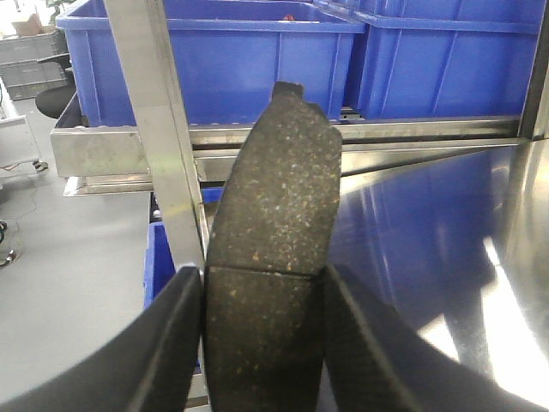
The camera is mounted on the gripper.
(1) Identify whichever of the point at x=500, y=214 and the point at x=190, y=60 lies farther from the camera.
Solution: The point at x=190, y=60.
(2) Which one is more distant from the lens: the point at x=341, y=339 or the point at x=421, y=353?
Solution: The point at x=341, y=339.
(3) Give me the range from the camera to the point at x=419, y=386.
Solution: 6.5 cm.
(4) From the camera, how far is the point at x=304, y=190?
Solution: 12.3 cm.
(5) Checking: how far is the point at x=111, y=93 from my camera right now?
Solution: 63.2 cm.
